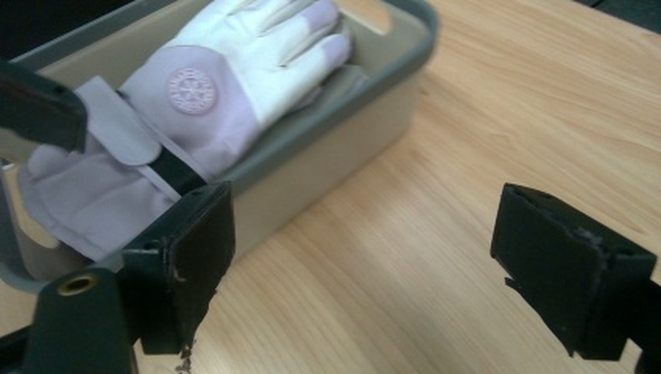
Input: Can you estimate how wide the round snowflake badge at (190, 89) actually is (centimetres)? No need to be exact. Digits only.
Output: 3
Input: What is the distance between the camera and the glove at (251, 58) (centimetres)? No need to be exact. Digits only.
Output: 23
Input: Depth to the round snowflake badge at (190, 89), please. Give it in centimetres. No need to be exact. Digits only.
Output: 21
